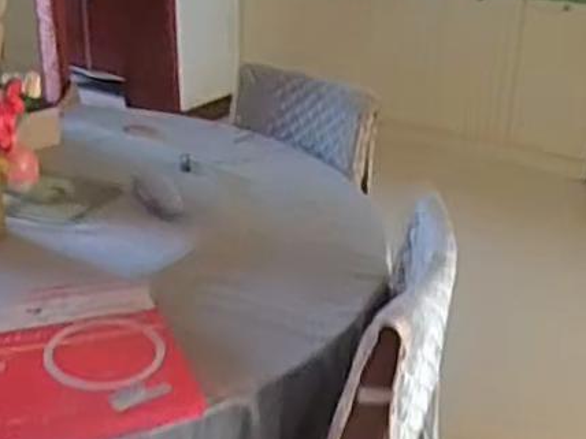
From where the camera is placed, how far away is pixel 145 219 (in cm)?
171.6

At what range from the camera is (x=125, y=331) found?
4.083 feet

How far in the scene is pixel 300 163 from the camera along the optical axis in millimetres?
2112

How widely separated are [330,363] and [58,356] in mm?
394

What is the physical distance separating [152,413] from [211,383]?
0.093 m

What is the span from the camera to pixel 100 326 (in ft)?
4.143

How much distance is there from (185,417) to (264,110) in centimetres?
129.2

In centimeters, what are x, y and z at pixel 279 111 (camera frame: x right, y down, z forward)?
(-3.3, -27.6, 228.2)

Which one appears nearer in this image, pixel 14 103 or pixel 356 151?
pixel 14 103

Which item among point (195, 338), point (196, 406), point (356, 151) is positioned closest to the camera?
point (196, 406)

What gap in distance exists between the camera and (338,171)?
211.4 centimetres

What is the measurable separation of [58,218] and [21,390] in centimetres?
58.4

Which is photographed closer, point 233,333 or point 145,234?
point 233,333

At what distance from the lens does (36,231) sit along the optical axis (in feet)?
5.338

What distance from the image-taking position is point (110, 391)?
1136mm

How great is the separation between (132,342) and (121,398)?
12.9cm

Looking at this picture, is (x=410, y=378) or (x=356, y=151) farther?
(x=356, y=151)

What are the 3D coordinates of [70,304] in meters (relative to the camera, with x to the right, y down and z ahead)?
(-0.333, 0.127, 1.325)

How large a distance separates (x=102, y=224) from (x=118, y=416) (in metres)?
0.649

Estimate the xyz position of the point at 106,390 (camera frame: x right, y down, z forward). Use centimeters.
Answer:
(-24.0, 22.0, 113.5)

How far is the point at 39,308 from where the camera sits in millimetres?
1301

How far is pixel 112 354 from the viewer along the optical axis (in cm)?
120.4

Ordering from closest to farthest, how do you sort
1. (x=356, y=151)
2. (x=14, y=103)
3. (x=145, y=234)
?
1. (x=14, y=103)
2. (x=145, y=234)
3. (x=356, y=151)
